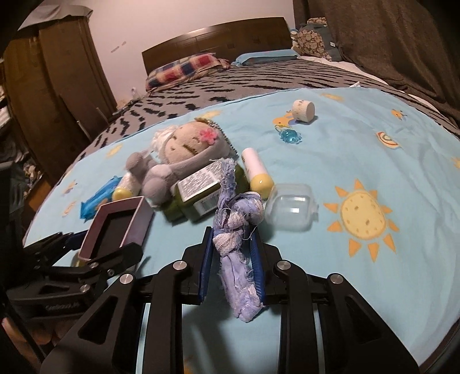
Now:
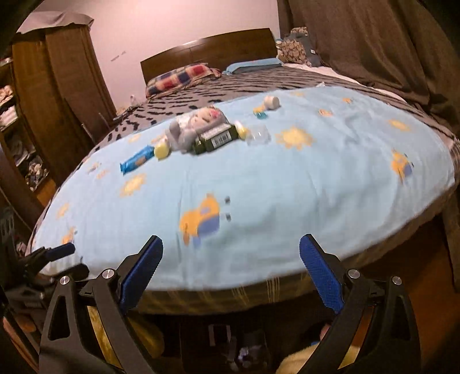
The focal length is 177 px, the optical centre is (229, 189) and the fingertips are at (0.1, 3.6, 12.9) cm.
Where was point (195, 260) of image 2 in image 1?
out of view
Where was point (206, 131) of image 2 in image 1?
[189, 174]
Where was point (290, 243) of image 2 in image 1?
out of view
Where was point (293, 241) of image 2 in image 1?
out of view
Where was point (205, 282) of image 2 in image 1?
out of view
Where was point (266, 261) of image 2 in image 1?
out of view
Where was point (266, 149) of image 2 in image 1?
[309, 250]
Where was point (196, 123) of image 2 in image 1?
[174, 155]
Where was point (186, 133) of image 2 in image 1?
[153, 178]
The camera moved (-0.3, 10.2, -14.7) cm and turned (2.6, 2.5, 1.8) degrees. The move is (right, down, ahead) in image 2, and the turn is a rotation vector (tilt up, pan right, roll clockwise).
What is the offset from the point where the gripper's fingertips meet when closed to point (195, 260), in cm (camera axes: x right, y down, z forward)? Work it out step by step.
Same point in image 1: out of view, so can't triangulate
Depth: about 17.6 cm
Right of the camera: about -3.7 cm
Down from the camera: about 7.6 cm
From the fingertips = (right, down, depth) - fingertips = (-3.7, 7.6, 17.6) - (0.1, 3.6, 12.9) = (-3.8, 4.0, 4.7) cm
Is that point where the fingertips would close? no
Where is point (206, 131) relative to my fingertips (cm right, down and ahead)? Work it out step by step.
Same point in image 1: (189, 174)
Lens distortion: small
Corrected for the turn = (189, 174) rotated by (-2.6, -2.5, -1.8) degrees = (181, 183)
Shift in y = 183 - 131 = 52 px
Pixels from centre = 183 - 189 = -6 px
Depth = (focal length * move down - pixels from centre * move ahead) / shift = (177 * 10.2 - (-6) * (-14.7)) / 52 = (1805.4 - 88.2) / 52 = 1717.2 / 52 = 33.0 cm
Right of the camera: about -4.6 cm
Down from the camera: about -11.3 cm
From the fingertips = (right, down, depth) - fingertips = (-4.6, -11.3, 33.0) - (0.1, 3.6, 12.9) = (-4.7, -14.9, 20.1) cm
Is that point where the fingertips would close? no
